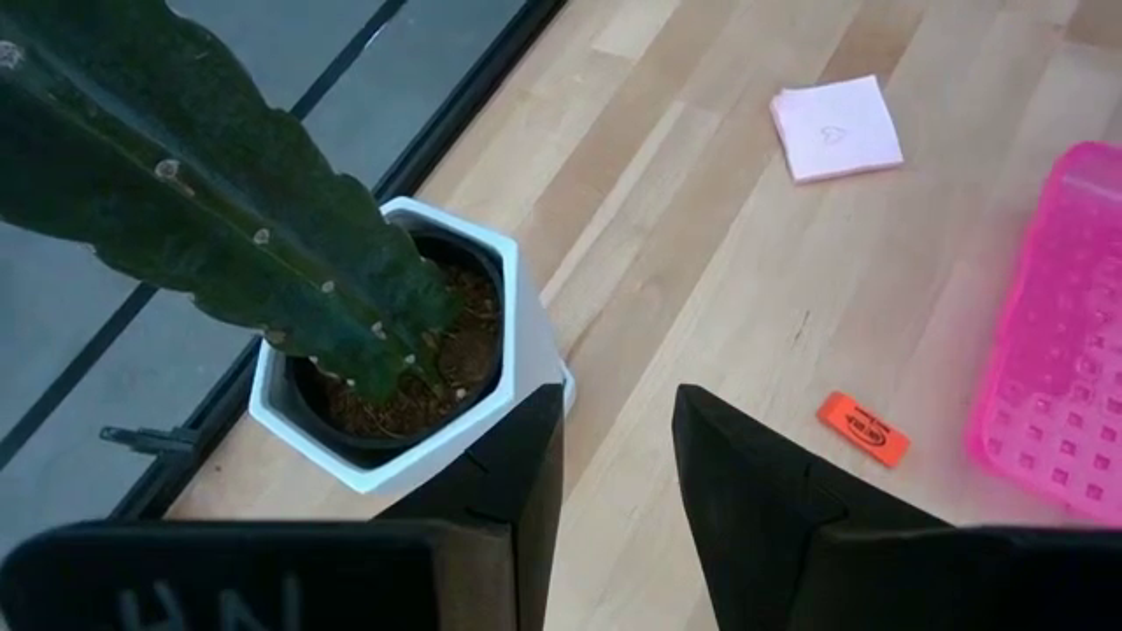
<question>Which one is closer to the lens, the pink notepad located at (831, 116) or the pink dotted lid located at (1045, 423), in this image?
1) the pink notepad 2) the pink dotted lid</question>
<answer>2) the pink dotted lid</answer>
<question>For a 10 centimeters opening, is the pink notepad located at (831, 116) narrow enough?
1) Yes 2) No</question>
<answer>1) Yes</answer>
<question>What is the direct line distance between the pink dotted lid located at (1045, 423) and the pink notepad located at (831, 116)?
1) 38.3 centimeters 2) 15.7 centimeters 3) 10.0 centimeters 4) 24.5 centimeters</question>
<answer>4) 24.5 centimeters</answer>
